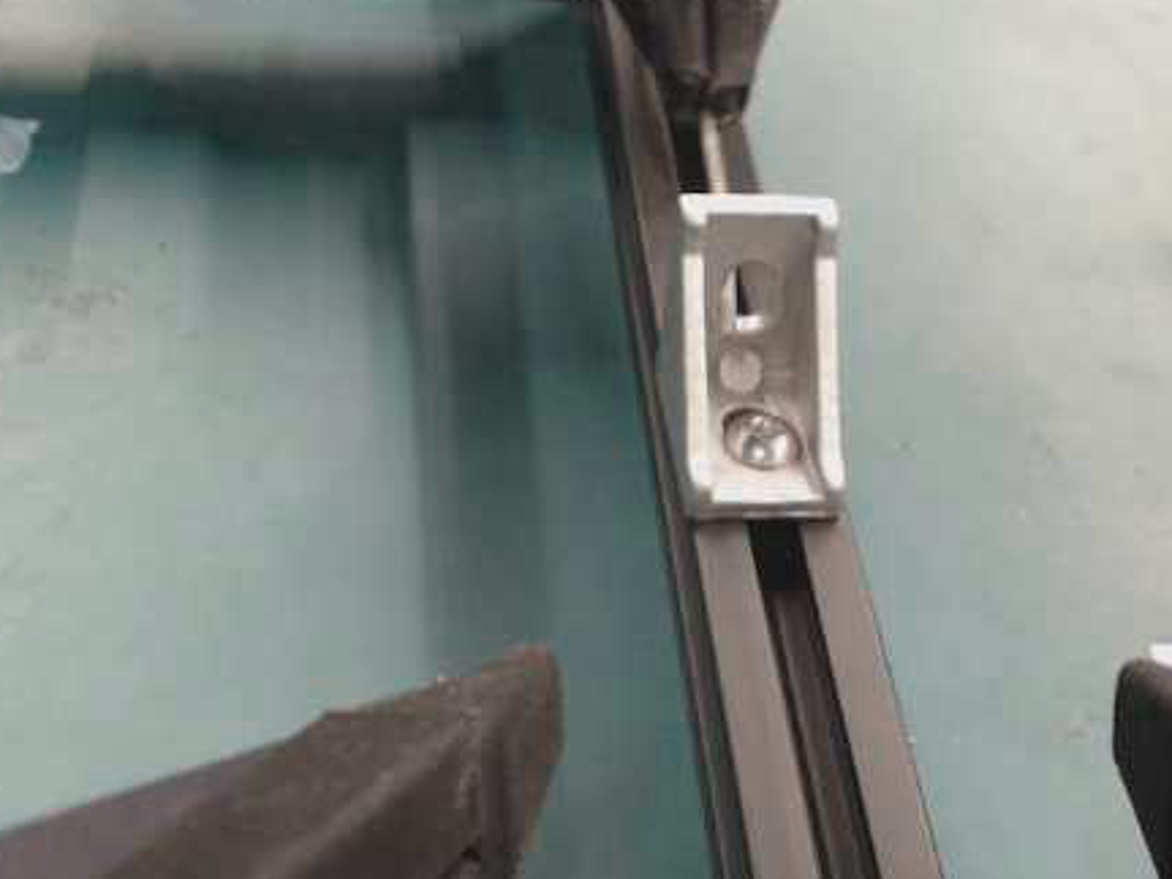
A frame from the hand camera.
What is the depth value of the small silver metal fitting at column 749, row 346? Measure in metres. roughly 0.213 metres
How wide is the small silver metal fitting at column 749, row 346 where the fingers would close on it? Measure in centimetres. roughly 2.1 centimetres
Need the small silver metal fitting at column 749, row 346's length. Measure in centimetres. roughly 3.7 centimetres
